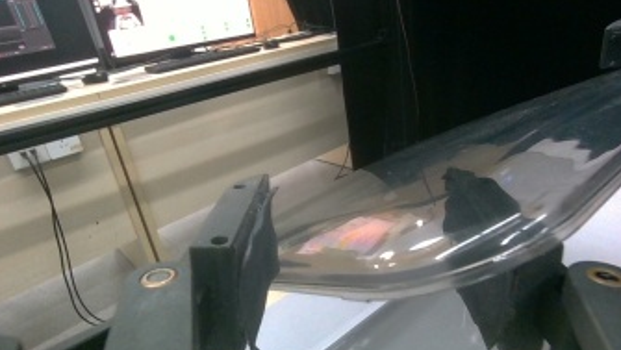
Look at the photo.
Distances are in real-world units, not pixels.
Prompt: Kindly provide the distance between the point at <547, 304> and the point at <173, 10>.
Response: 5.6 ft

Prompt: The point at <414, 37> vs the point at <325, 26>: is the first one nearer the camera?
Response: yes

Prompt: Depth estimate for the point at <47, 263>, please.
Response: 3.9 ft

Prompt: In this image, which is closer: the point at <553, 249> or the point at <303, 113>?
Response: the point at <553, 249>

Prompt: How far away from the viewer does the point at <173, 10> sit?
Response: 5.1 ft

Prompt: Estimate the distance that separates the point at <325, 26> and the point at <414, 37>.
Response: 2.2 ft

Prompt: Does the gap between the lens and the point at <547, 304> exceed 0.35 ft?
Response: no

